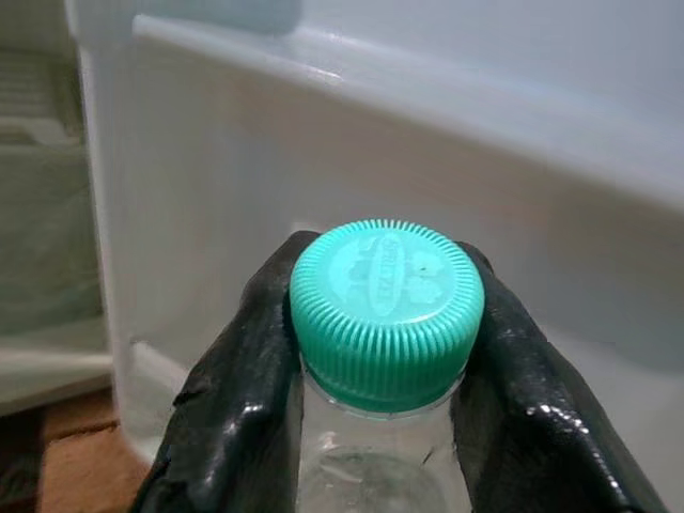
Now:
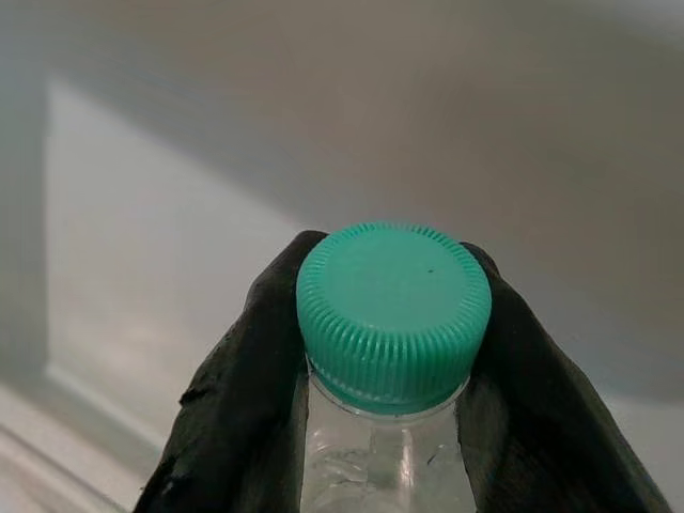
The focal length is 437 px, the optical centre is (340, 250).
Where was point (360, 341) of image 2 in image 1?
moved
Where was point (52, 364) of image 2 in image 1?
hidden
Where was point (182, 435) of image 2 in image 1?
on the gripper
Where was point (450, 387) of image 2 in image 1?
on the gripper
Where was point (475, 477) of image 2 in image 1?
on the gripper
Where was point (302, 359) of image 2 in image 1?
on the gripper
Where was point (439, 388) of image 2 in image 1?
on the gripper
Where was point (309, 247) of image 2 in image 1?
on the gripper
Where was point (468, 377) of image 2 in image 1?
on the gripper
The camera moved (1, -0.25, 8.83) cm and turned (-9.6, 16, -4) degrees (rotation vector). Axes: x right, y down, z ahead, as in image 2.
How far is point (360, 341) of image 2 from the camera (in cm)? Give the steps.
In image 1: it moved, so can't triangulate
Depth: about 6.3 cm
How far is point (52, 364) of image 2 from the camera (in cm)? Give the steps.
In image 1: hidden, so can't triangulate
Depth: about 24.4 cm
